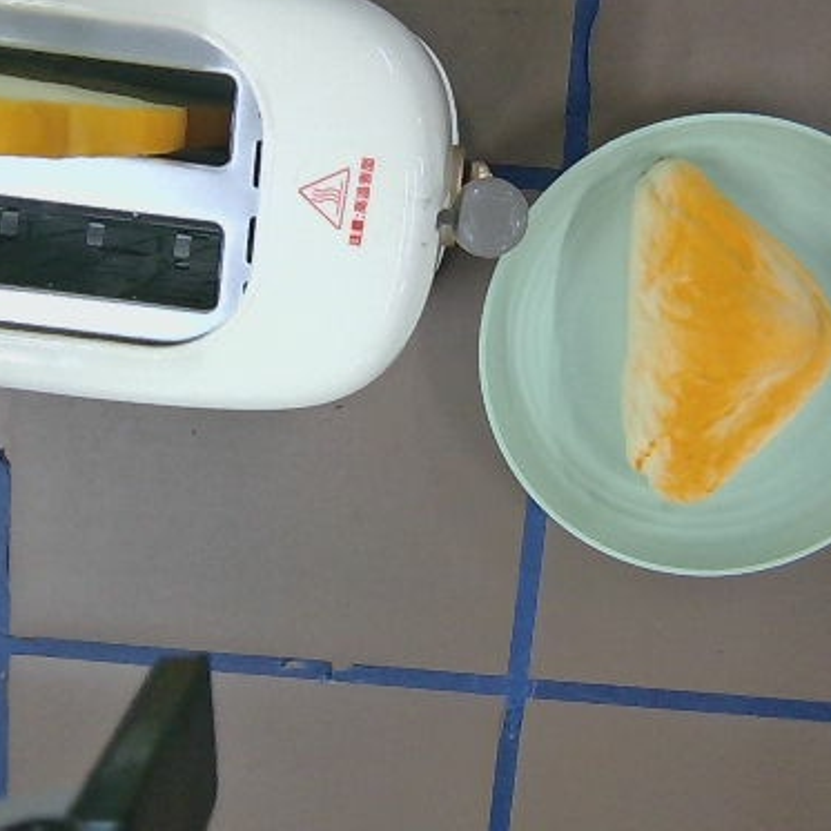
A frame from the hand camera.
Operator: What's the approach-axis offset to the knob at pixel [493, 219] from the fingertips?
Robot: approx. 16.1 centimetres
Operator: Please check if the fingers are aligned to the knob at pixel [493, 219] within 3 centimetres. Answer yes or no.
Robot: no
